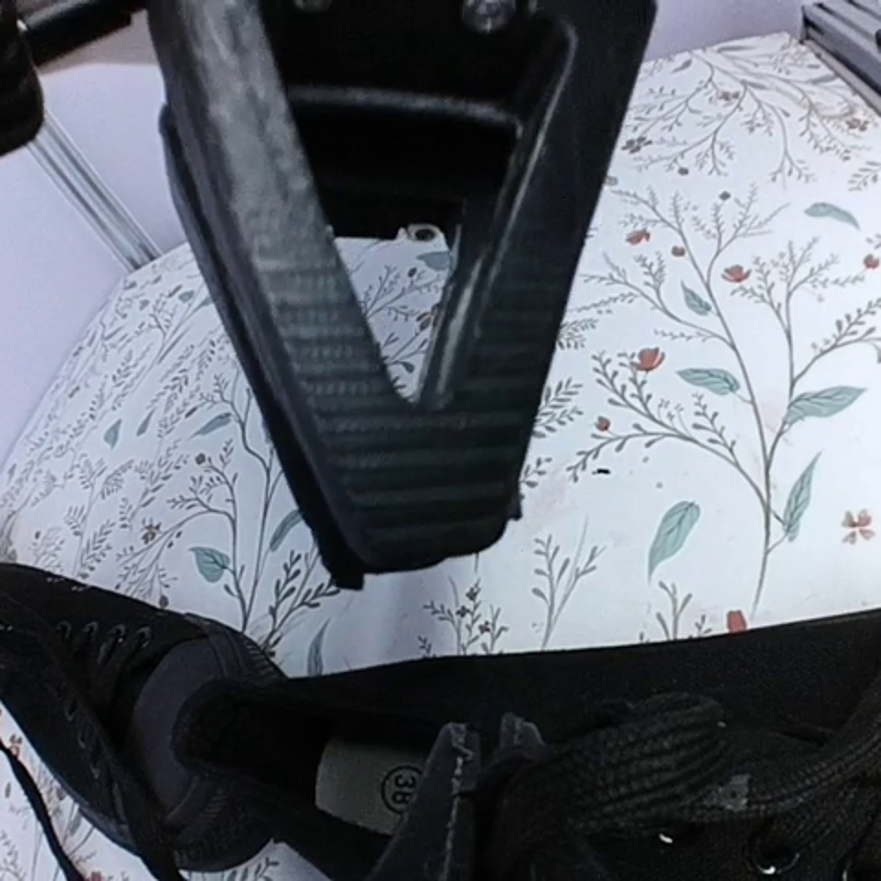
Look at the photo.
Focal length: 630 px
Input: For a grab at the centre of this view, which way should the robot correct to get the flowered table cover at pixel (810,408), right or left?
Output: right
Input: Which side edge, right or left, would the shoe at pixel (92,669) leave the frame through if it took the longest horizontal path out?
Output: right
